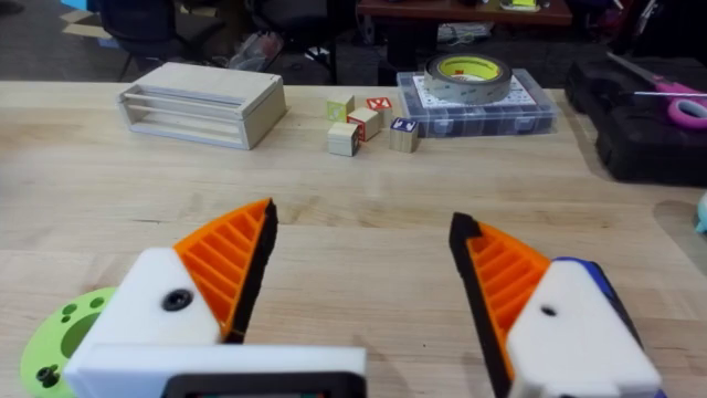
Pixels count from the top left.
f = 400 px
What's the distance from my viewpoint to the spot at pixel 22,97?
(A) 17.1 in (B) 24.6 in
(B)
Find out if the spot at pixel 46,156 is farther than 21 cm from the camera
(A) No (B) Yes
(B)
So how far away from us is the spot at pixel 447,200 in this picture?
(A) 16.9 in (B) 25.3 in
(A)
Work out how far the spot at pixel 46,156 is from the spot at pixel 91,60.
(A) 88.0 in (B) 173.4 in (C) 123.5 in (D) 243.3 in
(C)
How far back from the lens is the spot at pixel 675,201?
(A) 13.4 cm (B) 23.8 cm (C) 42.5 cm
(C)
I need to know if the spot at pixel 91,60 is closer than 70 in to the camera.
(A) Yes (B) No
(B)
